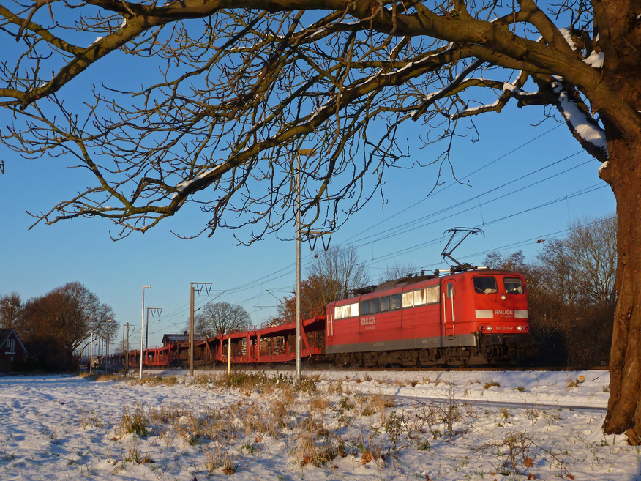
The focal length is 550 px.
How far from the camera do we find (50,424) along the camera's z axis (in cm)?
820

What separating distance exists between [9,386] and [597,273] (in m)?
33.3

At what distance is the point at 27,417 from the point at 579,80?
9.19 metres

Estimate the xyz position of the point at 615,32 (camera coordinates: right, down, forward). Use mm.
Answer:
(3019, -2130, 5680)

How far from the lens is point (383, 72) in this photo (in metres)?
5.96

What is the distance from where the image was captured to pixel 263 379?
53.0 ft

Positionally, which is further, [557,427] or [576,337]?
[576,337]

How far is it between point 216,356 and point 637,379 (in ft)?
129

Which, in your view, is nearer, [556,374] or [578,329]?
[556,374]

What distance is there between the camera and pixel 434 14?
4.61m

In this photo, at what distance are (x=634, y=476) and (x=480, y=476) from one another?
3.99 ft

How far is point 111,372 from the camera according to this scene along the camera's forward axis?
52.0m

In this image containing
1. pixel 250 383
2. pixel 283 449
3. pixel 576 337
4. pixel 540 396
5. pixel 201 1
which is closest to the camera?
pixel 201 1

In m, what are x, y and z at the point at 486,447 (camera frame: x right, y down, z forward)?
(1.74, 2.17, 5.80)

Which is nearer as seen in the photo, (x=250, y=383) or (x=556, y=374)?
(x=556, y=374)

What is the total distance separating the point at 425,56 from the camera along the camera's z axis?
5.80 metres

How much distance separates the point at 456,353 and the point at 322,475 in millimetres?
13522

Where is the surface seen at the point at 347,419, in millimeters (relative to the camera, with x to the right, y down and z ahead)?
(379, 2543, 7845)

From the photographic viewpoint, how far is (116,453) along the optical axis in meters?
6.19

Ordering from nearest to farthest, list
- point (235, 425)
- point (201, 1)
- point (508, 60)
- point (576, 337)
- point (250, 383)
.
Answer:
point (201, 1) < point (508, 60) < point (235, 425) < point (250, 383) < point (576, 337)

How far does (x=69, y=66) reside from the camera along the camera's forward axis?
4.50m

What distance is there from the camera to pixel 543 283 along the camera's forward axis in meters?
38.4

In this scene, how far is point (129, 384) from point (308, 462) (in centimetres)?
2116
